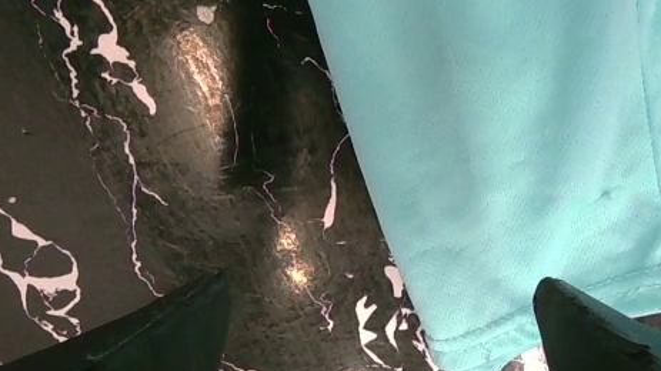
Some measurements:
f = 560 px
The forward offset of the cloth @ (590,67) from the gripper's fingertips along the gripper's pointing direction is 2.5 in.
